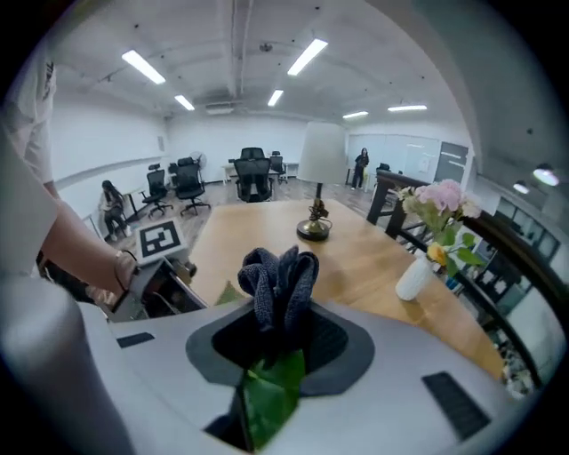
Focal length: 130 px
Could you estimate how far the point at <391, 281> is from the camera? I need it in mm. 308 millimeters
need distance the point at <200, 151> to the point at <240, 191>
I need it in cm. 397.7 centimeters
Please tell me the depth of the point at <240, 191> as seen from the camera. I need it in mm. 1973 millimeters
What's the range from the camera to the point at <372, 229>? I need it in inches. 22.1 inches
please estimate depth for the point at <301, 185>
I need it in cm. 459.0 centimeters
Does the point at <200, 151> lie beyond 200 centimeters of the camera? yes
